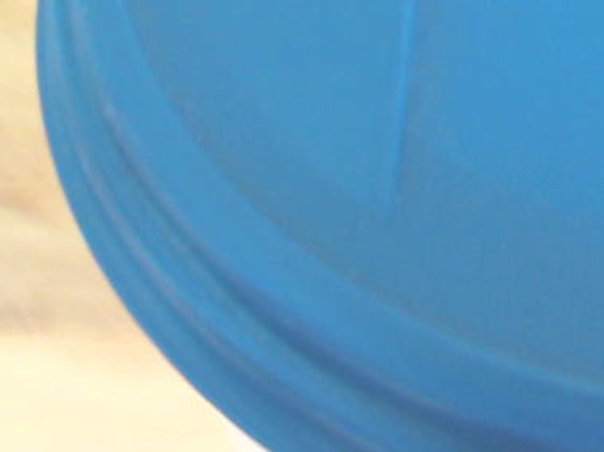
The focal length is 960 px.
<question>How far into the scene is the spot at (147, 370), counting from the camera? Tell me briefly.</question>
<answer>The z-distance from the camera to the spot at (147, 370) is 399 mm.</answer>
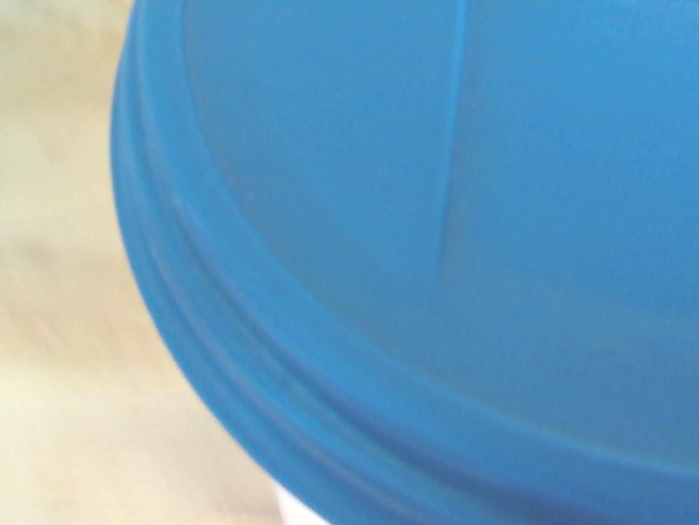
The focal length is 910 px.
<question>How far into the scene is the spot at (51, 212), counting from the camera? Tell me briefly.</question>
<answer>The z-distance from the camera to the spot at (51, 212) is 366 mm.</answer>
